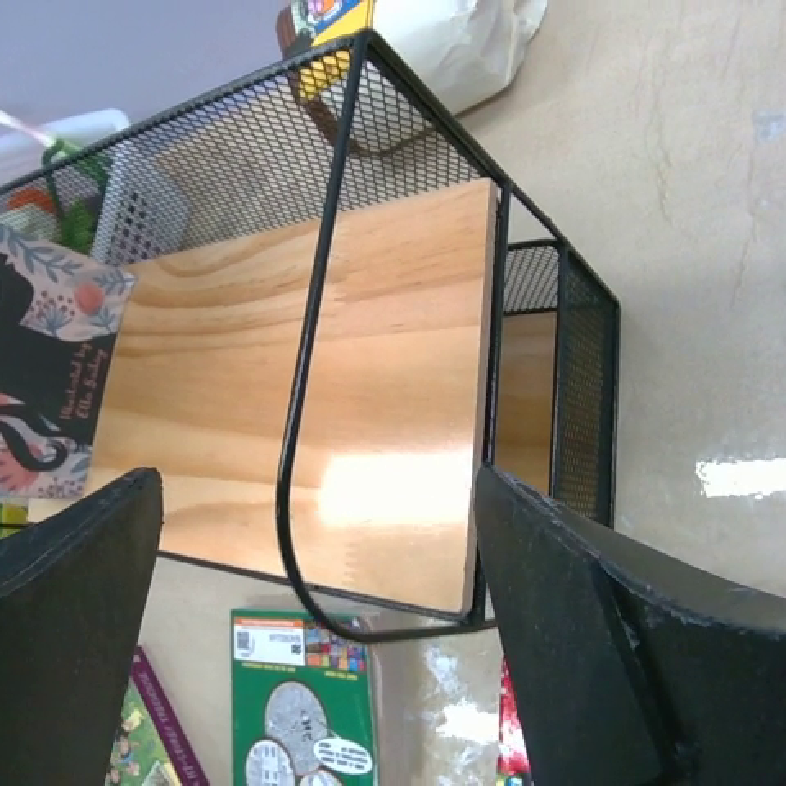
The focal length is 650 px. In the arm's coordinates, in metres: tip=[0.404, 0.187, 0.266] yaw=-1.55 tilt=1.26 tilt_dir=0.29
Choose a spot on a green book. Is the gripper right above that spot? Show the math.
Green book: at (302, 708)
Where the gripper would land: (620, 542)
Offset right in the picture ≈ -0.196 m
Offset up in the picture ≈ -0.096 m
Picture right, in the arm's axes = (cos(yaw), sin(yaw)) = (cos(-1.55), sin(-1.55)) = (0.021, -1.000)
Picture up, in the arm's axes = (-sin(yaw), cos(yaw)) = (1.000, 0.021)
Move = offset right × picture right + offset up × picture up = -0.196 × (0.021, -1.000) + (-0.096) × (1.000, 0.021) = (-0.100, 0.194) m
Target = tip + move = (0.404, 0.187) + (-0.100, 0.194) = (0.304, 0.381) m
Length of the move = √((-0.100)² + 0.194²) = 0.218 m
Lined up (within 0.02 m)? 0.218 ≥ 0.02, so no
